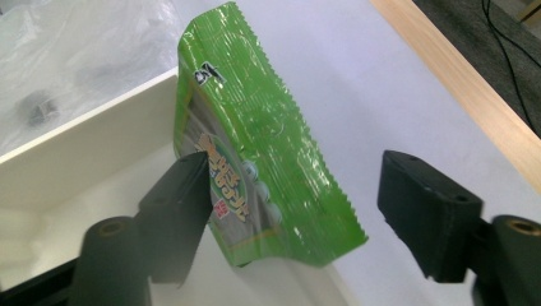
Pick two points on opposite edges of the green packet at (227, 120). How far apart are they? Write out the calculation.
True size ≈ 11.2 cm
Opposite edges: (181, 36), (306, 263)
Size in pixels = sqrt((306 - 181)^2 + (263 - 36)^2) = 259 px
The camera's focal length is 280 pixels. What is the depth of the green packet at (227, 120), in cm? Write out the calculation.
Distance = focal length * true size / size in pixels = 280 * 11.2 / 259 = 12.1 cm
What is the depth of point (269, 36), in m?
0.279
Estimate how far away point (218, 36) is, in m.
0.127
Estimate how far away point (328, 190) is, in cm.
10.8
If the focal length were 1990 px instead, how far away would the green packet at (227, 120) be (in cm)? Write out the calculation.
Distance = focal length * true size / size in pixels = 1990 * 11.2 / 259 = 86.1 cm
